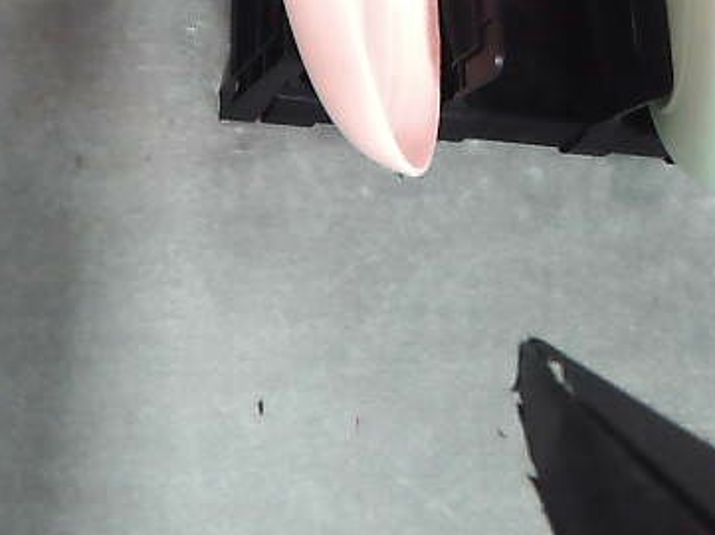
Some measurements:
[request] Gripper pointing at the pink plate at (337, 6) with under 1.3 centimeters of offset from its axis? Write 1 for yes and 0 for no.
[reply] 0
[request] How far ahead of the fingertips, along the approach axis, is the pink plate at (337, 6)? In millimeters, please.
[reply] 156 millimeters
